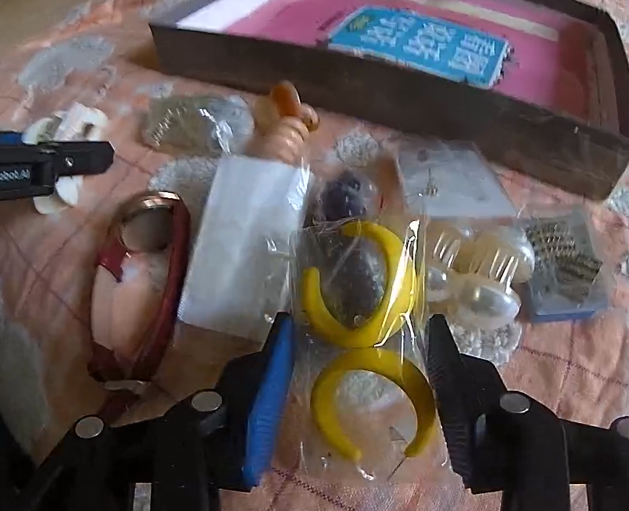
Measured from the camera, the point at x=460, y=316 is 13.1 centimeters away.
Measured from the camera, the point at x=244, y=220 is 15.2 centimeters away.
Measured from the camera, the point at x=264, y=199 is 15.3 centimeters away.
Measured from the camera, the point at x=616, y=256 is 14.3 centimeters away.
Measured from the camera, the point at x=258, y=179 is 15.7 centimeters away.
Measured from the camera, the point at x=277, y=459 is 12.2 centimeters away.
